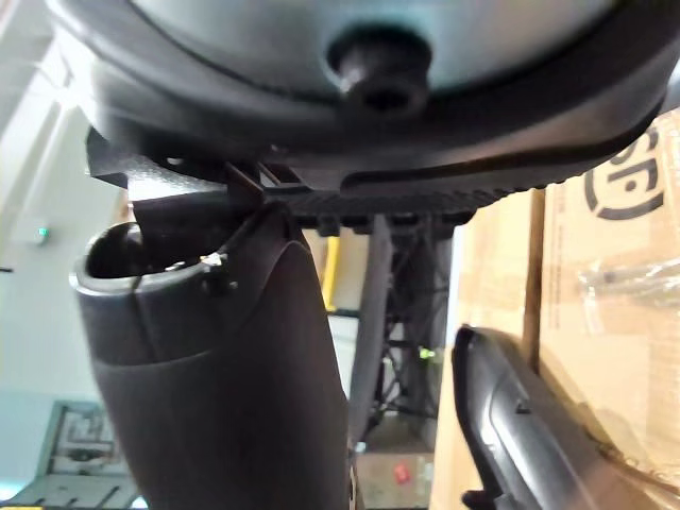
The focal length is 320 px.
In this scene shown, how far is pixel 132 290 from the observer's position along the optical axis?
0.052 m

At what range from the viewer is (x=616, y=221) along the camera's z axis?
0.245 m

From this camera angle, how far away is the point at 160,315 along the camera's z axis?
0.053 meters

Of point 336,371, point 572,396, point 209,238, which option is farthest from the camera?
point 572,396

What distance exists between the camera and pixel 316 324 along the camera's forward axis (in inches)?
3.18

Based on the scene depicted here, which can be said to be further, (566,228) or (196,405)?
(566,228)

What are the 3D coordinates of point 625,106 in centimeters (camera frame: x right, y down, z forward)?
(4.4, -2.5, 5.1)

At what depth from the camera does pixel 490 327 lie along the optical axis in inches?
13.90

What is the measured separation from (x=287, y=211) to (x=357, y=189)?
1.7 cm

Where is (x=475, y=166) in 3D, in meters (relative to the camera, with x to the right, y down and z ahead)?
(0.025, -0.018, 0.062)

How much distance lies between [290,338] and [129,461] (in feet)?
0.134

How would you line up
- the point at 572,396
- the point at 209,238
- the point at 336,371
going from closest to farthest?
the point at 209,238, the point at 336,371, the point at 572,396

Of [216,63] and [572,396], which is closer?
[216,63]

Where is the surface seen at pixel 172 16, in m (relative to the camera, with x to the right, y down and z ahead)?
(-0.023, -0.032, 0.042)

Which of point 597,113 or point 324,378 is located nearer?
point 597,113

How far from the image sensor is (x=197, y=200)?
5.9 centimetres

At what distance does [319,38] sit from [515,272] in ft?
1.135

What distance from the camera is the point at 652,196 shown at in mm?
223

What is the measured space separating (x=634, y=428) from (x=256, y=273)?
0.279m

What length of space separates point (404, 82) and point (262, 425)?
0.066 m

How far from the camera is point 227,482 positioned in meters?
0.066

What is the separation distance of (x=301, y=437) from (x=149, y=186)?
0.061 metres

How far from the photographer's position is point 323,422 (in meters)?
0.079
